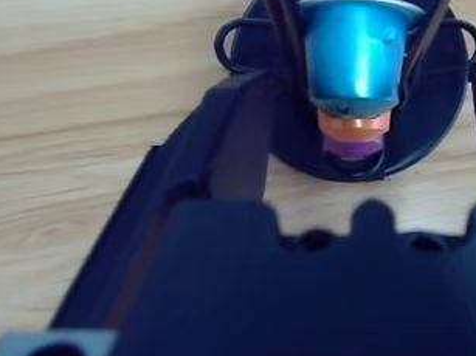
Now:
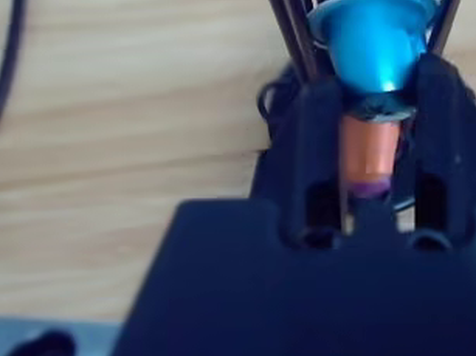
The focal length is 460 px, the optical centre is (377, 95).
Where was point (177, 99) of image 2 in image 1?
[120, 46]
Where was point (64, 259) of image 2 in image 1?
out of view
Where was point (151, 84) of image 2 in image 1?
[86, 28]
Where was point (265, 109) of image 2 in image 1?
[226, 55]
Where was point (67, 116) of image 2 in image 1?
out of view
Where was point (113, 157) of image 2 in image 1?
[42, 117]
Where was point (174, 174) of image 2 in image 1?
[119, 136]
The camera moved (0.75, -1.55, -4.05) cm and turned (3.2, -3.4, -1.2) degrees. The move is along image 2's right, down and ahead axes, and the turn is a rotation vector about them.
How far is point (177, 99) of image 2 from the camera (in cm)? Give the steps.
Match in image 1: (120, 46)
Lens distortion: small
Corrected for the turn = (120, 46) rotated by (-3.2, 3.4, 1.2) degrees = (157, 68)
Shift in y = 68 - 99 = -31 px
Pixels from centre = 68 - 95 = -27 px
Depth = (focal length * move down - pixels from centre * move ahead) / shift = (460 * (-1.55) - (-27) * (-4.05)) / (-31) = (-713 - 109.35) / (-31) = -822.35 / (-31) = 26.5 cm
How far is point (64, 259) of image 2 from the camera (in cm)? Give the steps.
Match in image 1: out of view, so can't triangulate
Depth ≈ 23.4 cm
